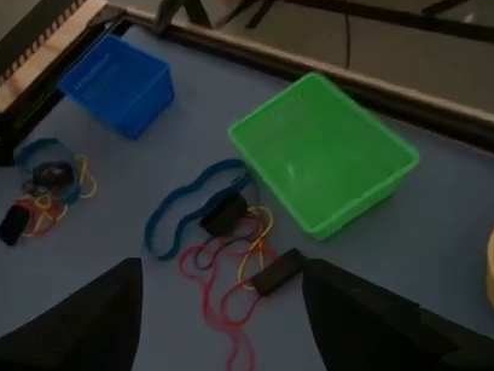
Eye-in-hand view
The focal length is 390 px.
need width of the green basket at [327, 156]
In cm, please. approximately 11.9 cm
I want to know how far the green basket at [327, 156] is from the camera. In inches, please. approximately 16.4 in
